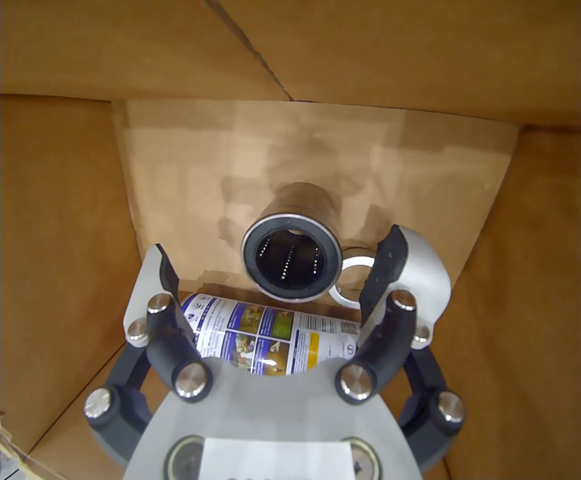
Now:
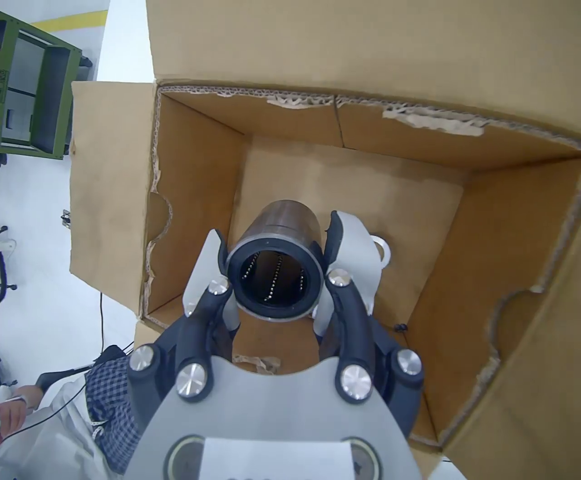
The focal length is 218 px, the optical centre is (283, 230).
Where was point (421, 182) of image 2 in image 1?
[441, 152]
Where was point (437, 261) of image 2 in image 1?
[464, 275]
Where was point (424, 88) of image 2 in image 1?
out of view
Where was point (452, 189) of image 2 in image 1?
[493, 159]
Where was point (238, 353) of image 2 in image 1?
out of view
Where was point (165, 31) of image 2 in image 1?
out of view
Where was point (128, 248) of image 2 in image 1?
out of view
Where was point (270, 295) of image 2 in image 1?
moved
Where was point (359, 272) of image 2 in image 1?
moved
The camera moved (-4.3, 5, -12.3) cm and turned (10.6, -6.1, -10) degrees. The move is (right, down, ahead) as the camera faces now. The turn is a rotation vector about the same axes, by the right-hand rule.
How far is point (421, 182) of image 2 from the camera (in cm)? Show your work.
In image 1: (441, 152)
Lens distortion: too large to triangulate
Depth by eye ≈ 25.2 cm
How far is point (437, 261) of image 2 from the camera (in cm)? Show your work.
In image 1: (464, 275)
Lens distortion: too large to triangulate
Depth by eye ≈ 25.6 cm
